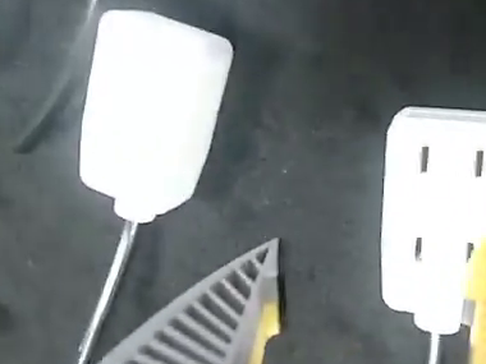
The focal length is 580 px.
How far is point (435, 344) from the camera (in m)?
0.161
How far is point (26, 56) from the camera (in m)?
0.178
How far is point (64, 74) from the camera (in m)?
0.175
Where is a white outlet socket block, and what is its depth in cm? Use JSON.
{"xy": [453, 162], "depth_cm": 13.0}
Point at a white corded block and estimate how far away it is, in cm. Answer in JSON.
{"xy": [157, 79], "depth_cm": 14.8}
